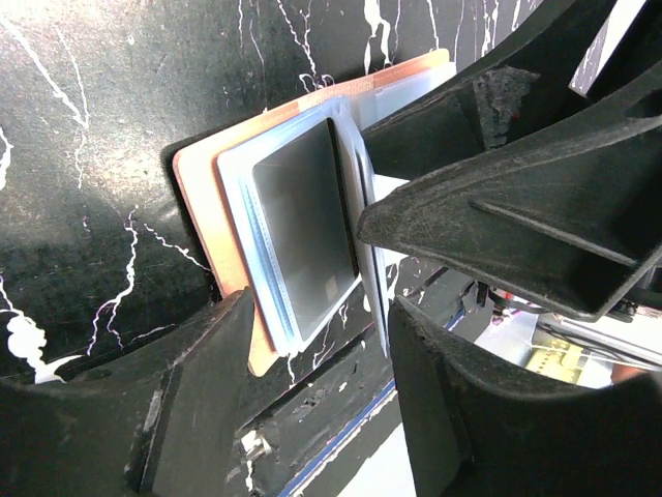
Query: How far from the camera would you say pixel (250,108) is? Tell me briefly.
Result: 6 inches from the camera.
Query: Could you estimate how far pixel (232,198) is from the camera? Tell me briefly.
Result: Around 5 inches.
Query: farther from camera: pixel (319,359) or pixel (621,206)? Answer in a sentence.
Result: Pixel (319,359) is the more distant one.
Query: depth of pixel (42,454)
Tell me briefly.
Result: Somewhere near 2 inches.
